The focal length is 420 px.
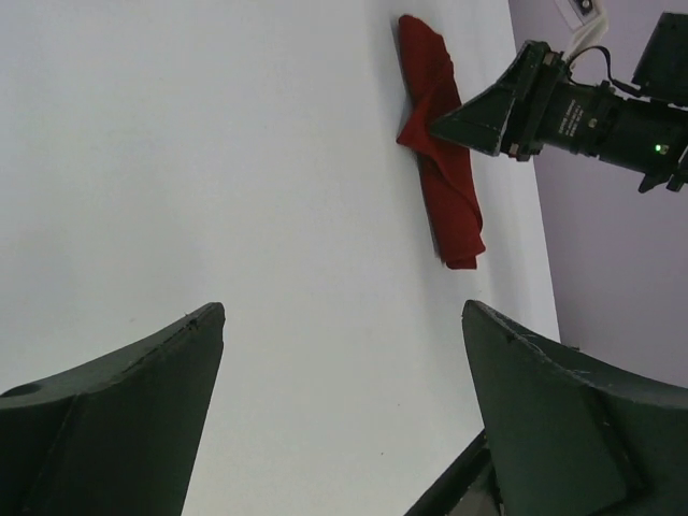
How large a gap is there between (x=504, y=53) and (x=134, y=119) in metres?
0.606

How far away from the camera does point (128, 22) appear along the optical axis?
0.239 metres

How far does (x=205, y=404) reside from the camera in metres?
0.129

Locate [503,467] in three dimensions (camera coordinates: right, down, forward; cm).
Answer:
(4.3, 5.6, 11.1)

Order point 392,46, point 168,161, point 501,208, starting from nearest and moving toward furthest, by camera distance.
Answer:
point 168,161, point 392,46, point 501,208

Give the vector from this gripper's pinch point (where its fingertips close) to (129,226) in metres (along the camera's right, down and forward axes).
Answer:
(-0.118, -0.035, 0.084)

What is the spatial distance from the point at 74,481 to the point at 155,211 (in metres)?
0.198

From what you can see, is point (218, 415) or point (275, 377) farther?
point (275, 377)

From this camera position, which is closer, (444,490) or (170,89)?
(170,89)

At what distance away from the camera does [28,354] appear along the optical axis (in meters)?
0.196

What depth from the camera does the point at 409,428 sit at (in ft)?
1.315

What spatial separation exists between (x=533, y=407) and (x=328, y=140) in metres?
0.296

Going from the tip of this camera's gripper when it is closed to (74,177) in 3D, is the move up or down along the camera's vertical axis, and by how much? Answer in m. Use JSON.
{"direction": "up", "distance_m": 0.059}

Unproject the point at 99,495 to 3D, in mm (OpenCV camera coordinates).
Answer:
(-44, 43, 76)

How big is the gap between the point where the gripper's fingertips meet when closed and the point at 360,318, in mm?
219

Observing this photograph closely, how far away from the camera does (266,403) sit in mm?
288

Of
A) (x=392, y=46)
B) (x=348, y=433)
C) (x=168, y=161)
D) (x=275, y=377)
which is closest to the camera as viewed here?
(x=168, y=161)

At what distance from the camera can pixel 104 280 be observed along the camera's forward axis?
222 millimetres

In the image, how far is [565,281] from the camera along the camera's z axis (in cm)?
77.9

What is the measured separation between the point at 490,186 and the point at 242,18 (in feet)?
1.304

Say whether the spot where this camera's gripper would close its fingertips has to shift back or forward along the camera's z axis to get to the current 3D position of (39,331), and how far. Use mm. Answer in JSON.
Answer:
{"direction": "forward", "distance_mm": 51}

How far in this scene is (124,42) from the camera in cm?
23.6

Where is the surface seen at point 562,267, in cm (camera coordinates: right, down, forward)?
(41.0, 1.7, 77.8)

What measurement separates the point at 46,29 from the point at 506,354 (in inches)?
10.14

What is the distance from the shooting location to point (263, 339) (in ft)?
0.958

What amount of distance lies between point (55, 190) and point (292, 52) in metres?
0.204

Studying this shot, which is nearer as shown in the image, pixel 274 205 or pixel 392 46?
pixel 274 205
